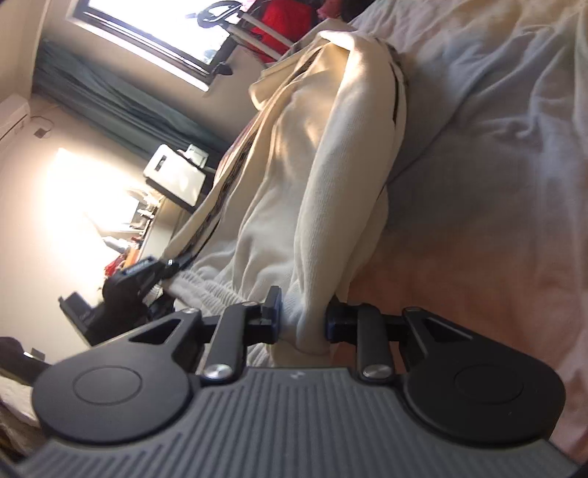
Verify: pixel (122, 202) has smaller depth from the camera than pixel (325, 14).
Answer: no
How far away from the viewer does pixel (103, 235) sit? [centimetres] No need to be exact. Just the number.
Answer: 139
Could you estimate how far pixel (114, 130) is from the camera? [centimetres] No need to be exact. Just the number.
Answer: 170
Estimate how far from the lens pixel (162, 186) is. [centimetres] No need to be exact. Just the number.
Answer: 130
